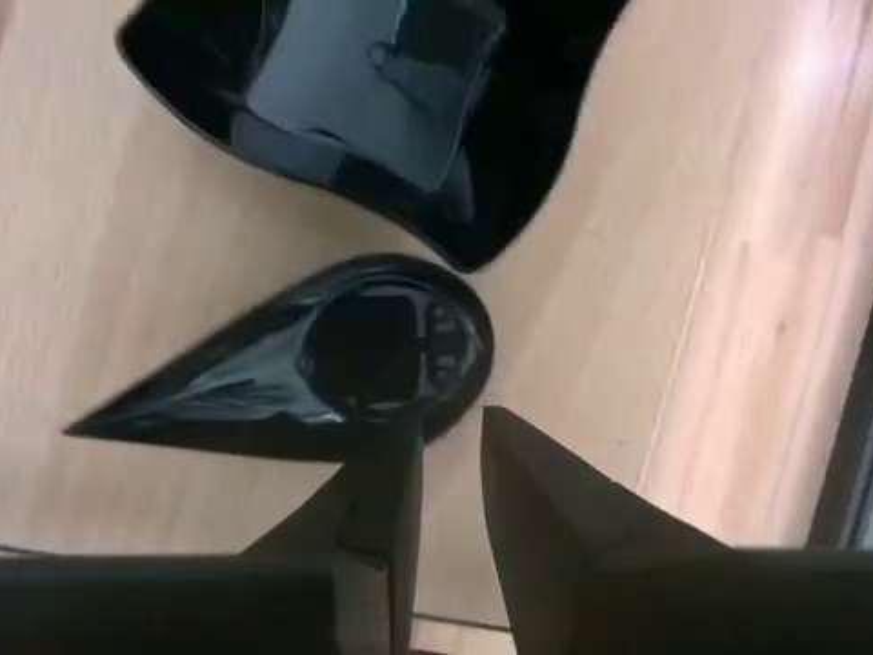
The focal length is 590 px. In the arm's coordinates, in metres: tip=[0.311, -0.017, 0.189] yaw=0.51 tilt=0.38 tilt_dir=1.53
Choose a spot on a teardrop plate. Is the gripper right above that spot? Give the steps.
Teardrop plate: pixel (315, 361)
Where the gripper would land: (398, 392)
Error right in the image: about -0.024 m
Error up in the image: about 0.011 m
Image right, in the arm's axes = (cos(yaw), sin(yaw)) = (cos(0.51), sin(0.51)) = (0.873, 0.488)
Image up, in the arm's axes = (-sin(yaw), cos(yaw)) = (-0.488, 0.873)
Move = error right * image right + error up * image up = -0.024 * (0.873, 0.488) + 0.011 * (-0.488, 0.873) = (-0.026, -0.002) m
Goal = tip + move = (0.311, -0.017) + (-0.026, -0.002) = (0.285, -0.019) m
Length of the move = sqrt((-0.026)^2 + (-0.002)^2) = 0.026 m
Lined up (within 0.02 m)? 0.026 >= 0.02, so no
